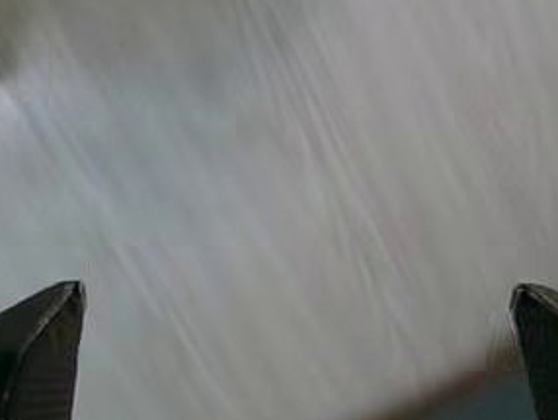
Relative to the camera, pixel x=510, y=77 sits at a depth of 63.2 cm.
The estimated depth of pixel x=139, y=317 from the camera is 61.4 cm.
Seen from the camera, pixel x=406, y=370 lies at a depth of 69.6 cm.
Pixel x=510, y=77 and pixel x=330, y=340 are 25.7 cm apart.
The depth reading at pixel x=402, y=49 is 59.9 cm.
